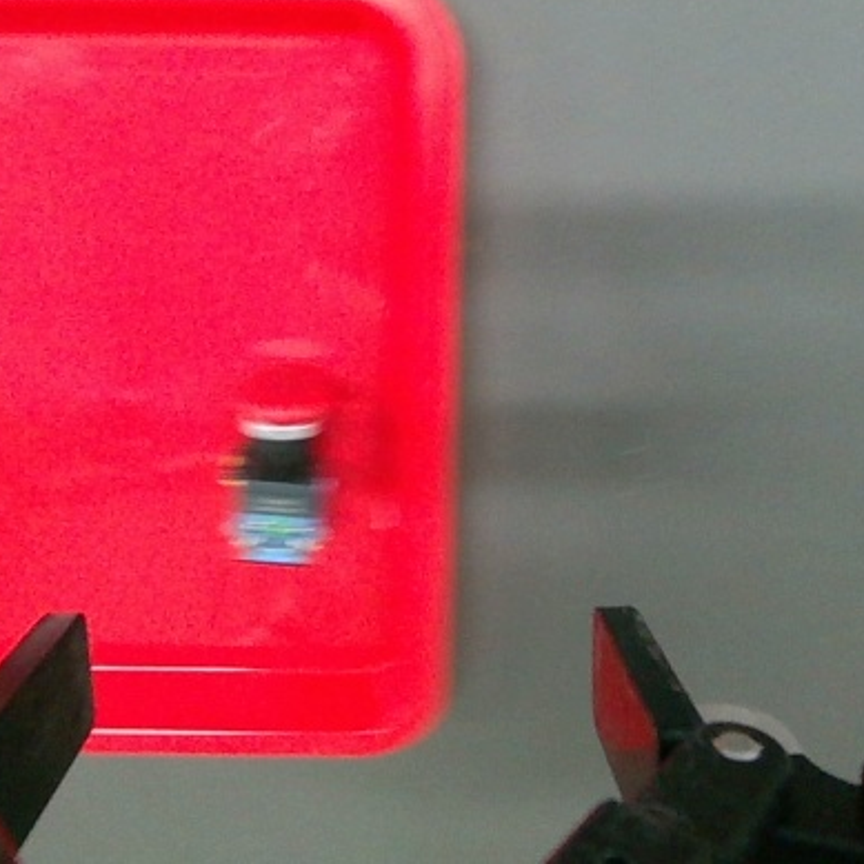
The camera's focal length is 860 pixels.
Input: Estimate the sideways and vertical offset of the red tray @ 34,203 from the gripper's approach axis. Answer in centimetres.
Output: 13.2 centimetres to the left, 10.0 centimetres up
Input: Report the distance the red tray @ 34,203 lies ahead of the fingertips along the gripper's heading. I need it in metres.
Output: About 0.179 metres
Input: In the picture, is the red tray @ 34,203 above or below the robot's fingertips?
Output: Above
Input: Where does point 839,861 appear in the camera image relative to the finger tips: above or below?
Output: Below
